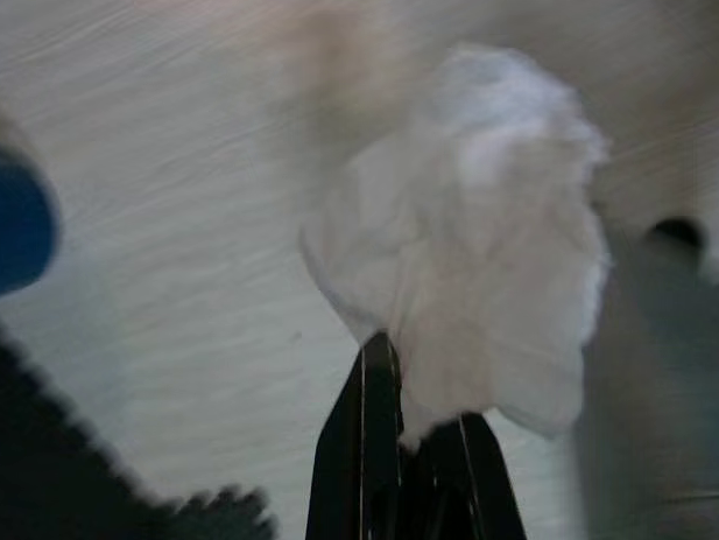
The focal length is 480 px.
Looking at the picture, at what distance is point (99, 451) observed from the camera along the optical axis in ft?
2.853

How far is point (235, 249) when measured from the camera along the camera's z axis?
726 millimetres

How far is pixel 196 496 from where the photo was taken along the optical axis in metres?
0.854

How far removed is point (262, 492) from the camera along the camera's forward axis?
0.831 meters

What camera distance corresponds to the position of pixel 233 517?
0.781 metres
